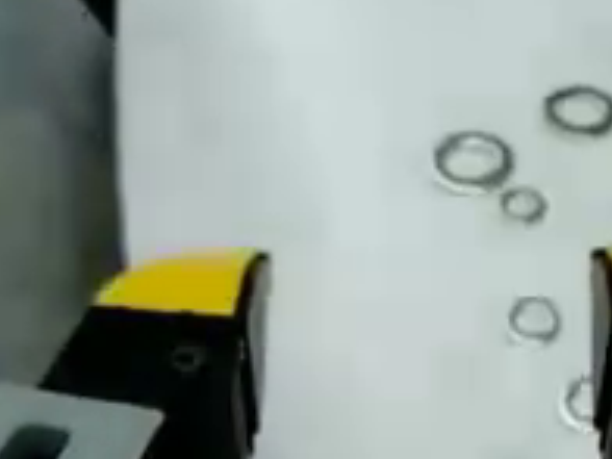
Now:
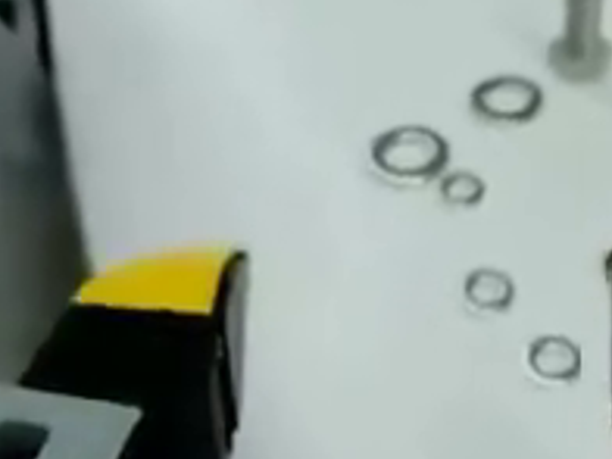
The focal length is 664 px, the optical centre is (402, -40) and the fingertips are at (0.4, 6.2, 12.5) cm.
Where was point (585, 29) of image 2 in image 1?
out of view
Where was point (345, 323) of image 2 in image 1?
[385, 337]
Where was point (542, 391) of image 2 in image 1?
[574, 435]
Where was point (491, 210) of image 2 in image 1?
[552, 230]
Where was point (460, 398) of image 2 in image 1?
[499, 430]
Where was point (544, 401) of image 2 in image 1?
[576, 445]
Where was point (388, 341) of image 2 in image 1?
[427, 361]
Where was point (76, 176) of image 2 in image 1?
[127, 158]
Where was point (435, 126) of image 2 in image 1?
[502, 134]
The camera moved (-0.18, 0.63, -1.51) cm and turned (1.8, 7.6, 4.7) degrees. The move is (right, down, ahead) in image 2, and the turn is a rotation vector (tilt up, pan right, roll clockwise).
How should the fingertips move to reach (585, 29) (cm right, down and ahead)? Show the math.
Match in image 1: out of view, so can't triangulate
Depth by eye ≈ 30.6 cm
Right of the camera ≈ 8.7 cm
Down from the camera ≈ 3.3 cm
From the fingertips = (right, down, depth) - fingertips = (8.7, 3.3, 30.6) - (0.4, 6.2, 12.5) = (8.3, -2.9, 18.1) cm
If I closed now, would that point be between the fingertips? no
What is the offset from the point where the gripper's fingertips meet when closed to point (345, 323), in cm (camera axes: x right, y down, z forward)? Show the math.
Match in image 1: (385, 337)
Lens distortion: large, but it has little effect on this depth
Corrected for the turn = (385, 337) rotated by (-1.8, -7.6, -4.7) degrees = (328, 373)
Disparity in y = 373 - 323 = 50 px
Pixels from centre = 373 - (-40) = 413 px
Depth = (focal length · move down - pixels from centre · move ahead) / disparity = (664 · 0.63 - 413 · (-1.51)) / 50 = (418.32 - (-623.63)) / 50 = 1041.95 / 50 = 20.8 cm
Right of the camera ≈ -2.0 cm
Down from the camera ≈ 12.8 cm
From the fingertips = (right, down, depth) - fingertips = (-2.0, 12.8, 20.8) - (0.4, 6.2, 12.5) = (-2.4, 6.6, 8.3) cm
If I closed now, would that point be between the fingertips? no
